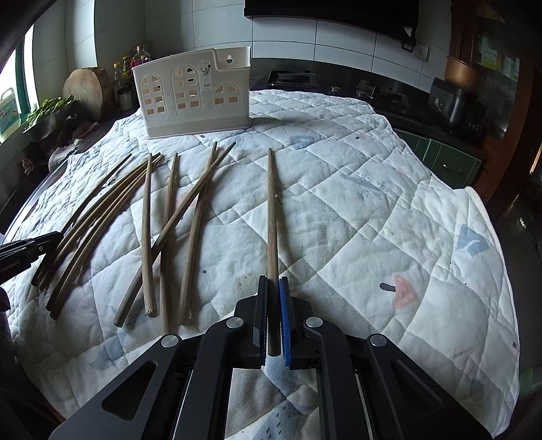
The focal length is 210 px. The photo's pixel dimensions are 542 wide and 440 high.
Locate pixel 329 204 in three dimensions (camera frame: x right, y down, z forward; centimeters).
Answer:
(5.6, -2.5, 19.2)

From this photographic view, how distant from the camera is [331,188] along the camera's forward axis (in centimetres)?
20.9

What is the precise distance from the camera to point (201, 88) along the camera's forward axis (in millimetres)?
249

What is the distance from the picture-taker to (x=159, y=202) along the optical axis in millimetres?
190

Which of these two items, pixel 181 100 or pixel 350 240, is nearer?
pixel 350 240

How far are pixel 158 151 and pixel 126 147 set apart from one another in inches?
3.96

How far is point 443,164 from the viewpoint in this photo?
630mm

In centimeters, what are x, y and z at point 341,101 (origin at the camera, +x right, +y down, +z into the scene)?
(20.5, -36.9, 48.7)

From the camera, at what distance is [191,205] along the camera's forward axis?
0.613 feet

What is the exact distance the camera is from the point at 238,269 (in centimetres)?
14.4

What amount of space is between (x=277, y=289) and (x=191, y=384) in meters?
0.079

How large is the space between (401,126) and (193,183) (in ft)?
2.424

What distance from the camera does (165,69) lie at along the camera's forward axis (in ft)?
0.696

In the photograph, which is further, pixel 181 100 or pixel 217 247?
pixel 181 100

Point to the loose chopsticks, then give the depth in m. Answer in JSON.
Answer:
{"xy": [172, 221], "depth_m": 0.158}

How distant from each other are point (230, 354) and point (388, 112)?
829 mm

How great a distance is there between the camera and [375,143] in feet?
0.980

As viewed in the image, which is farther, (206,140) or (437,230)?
(206,140)

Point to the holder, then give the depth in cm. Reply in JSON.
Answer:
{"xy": [192, 97], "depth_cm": 25.9}
